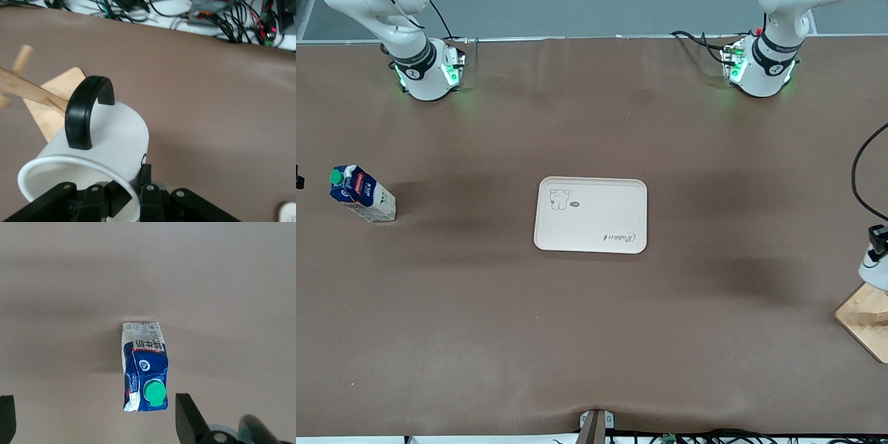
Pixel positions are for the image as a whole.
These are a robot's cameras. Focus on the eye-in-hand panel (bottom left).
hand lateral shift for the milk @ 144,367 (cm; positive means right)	6
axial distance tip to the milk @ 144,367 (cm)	23
